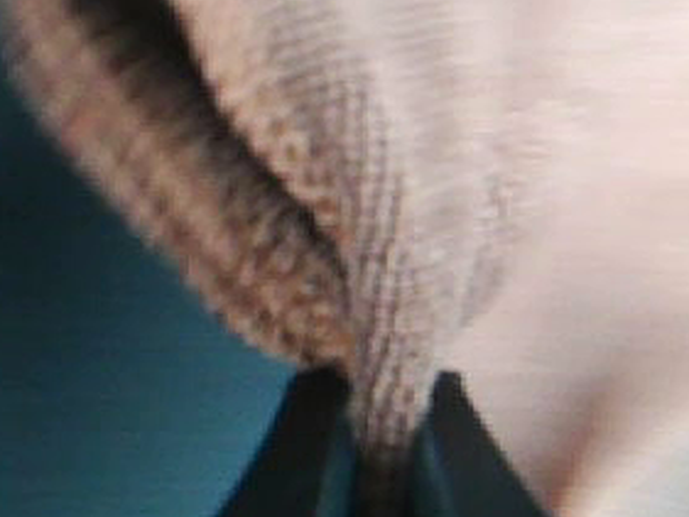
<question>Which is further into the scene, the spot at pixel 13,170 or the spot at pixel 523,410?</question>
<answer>Probably the spot at pixel 523,410.</answer>
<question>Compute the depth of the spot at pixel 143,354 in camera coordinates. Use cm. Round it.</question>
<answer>It's about 25 cm away.</answer>
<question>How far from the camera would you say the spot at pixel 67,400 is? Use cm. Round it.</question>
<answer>It's about 25 cm away.</answer>
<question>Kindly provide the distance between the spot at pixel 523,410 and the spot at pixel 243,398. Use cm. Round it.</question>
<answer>Around 6 cm.</answer>
